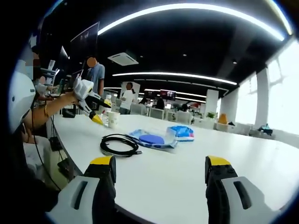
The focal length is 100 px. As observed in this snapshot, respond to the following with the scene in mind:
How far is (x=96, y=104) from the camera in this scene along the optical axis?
0.374 m

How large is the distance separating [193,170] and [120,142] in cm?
26.4

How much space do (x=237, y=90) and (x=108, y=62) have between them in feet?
18.503

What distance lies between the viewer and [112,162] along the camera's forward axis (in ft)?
0.293

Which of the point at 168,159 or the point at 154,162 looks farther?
the point at 168,159

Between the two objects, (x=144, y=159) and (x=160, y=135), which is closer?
(x=144, y=159)

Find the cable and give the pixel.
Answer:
(119,144)

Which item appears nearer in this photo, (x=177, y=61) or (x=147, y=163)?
(x=147, y=163)

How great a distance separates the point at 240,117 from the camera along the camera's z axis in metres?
2.532

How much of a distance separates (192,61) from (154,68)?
1714 mm

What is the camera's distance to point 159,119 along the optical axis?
1.310 meters

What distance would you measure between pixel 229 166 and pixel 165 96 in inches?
182.89

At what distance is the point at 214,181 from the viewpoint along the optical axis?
0.183 feet

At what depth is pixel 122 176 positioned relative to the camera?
0.164 meters

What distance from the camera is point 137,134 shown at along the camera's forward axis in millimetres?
440

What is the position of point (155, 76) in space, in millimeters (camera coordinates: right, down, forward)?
(-108, -1836, 4666)

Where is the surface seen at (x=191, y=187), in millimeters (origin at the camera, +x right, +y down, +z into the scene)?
(72, 156, 158)

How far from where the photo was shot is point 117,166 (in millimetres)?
198
